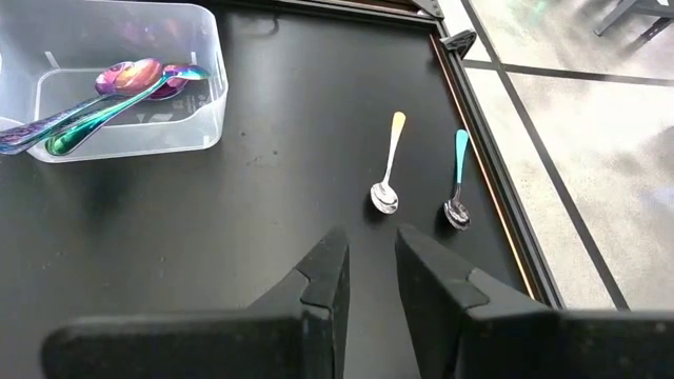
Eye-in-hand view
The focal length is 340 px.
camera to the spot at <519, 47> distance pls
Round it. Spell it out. ninety-three inches
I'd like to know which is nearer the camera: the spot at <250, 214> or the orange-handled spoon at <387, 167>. the spot at <250, 214>
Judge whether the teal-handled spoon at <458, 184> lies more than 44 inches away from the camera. no
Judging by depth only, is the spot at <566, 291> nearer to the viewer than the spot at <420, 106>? no
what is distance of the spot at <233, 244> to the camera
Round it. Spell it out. thirteen inches
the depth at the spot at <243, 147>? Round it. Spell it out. fifteen inches
